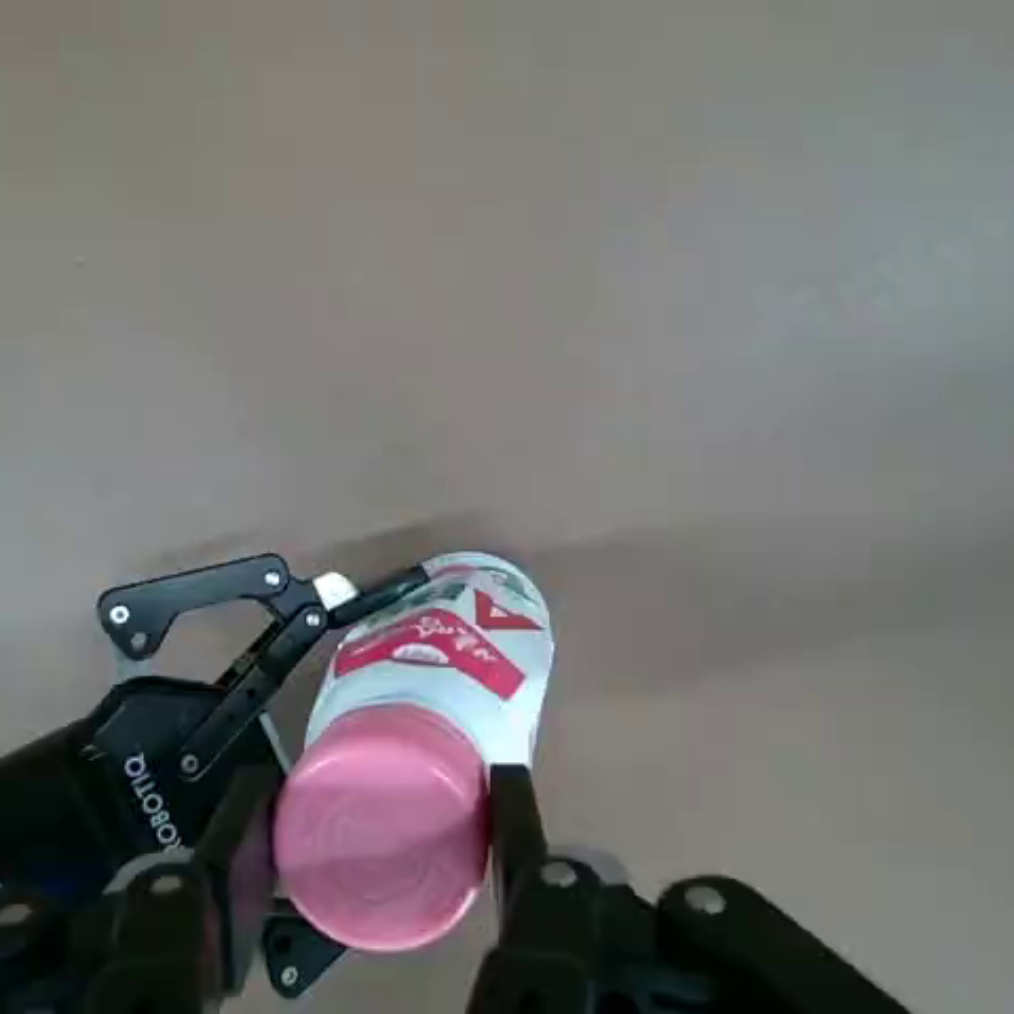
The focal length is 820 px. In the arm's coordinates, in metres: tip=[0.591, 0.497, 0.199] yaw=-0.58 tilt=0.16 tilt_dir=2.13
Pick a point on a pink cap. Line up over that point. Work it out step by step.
Pink cap: at (381, 824)
Spot straight below the gripper: (388, 797)
Error right in the image: about 0.002 m
Error up in the image: about 0.002 m
Image right, in the arm's axes = (cos(yaw), sin(yaw)) = (cos(-0.58), sin(-0.58)) = (0.836, -0.548)
Image up, in the arm's axes = (-sin(yaw), cos(yaw)) = (0.548, 0.836)
Move = error right * image right + error up * image up = 0.002 * (0.836, -0.548) + 0.002 * (0.548, 0.836) = (0.003, 0.001) m
New position = tip + move = (0.591, 0.497) + (0.003, 0.001) = (0.594, 0.498) m
Length of the move = sqrt(0.003^2 + 0.001^2) = 0.003 m
Lined up before moving (within 0.02 m)? 0.003 < 0.02, so yes
